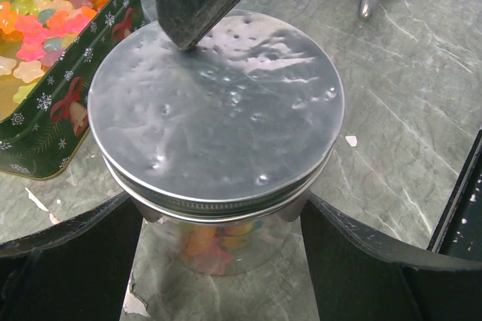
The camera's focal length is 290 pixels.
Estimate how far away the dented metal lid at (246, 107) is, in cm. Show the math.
True size ≈ 7.8 cm
Endpoints: (93, 133), (342, 92)
Size in the image = √((342 − 93)² + (133 − 92)²) = 252 px
Distance = focal length × true size ÷ size in the image = 290 × 7.8 ÷ 252 = 9.0 cm
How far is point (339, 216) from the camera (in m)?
0.10
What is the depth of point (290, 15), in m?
0.29
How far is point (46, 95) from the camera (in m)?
0.16
